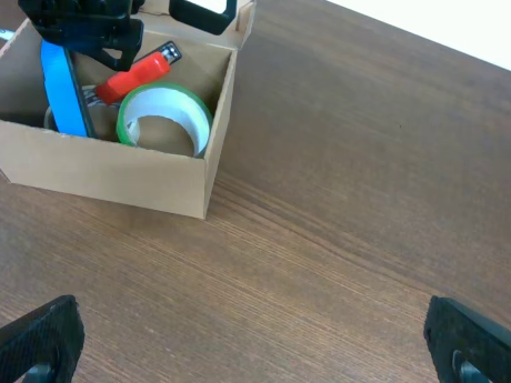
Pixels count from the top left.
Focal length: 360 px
[request] If the gripper wants to steer clear of the blue tape roll, which way should it move laterally?
[reply] right
[request] with the box seen at [96, 168] stationary, does the gripper need to move left to line up with it? Yes or no?
[reply] yes
[request] Is the box seen at [96, 168] down or up from the blue tape roll, going by the image?
[reply] down
